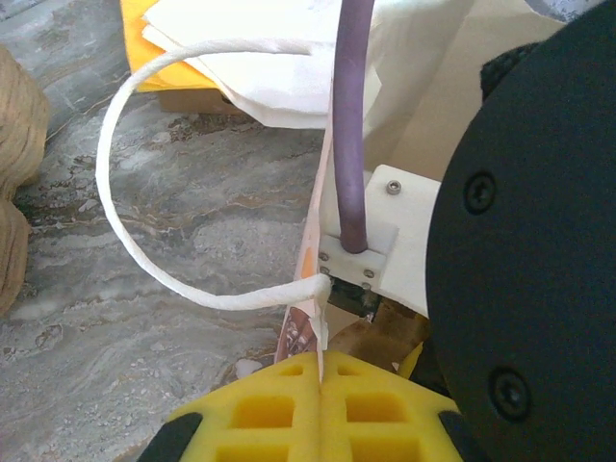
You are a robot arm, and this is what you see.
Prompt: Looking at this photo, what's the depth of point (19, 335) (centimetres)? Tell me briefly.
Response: Approximately 29.8cm.

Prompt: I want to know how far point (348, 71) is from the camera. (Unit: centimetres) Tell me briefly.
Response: 8.1cm.

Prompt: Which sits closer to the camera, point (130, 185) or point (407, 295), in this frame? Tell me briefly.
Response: Looks like point (407, 295).

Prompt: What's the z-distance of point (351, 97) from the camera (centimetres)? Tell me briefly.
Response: 8.2cm, roughly.

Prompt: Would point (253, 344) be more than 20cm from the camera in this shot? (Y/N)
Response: Y

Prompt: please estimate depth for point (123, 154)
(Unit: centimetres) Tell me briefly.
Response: About 36.0cm.

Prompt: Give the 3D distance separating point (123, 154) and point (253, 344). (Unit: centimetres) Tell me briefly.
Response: It comes to 21.8cm.

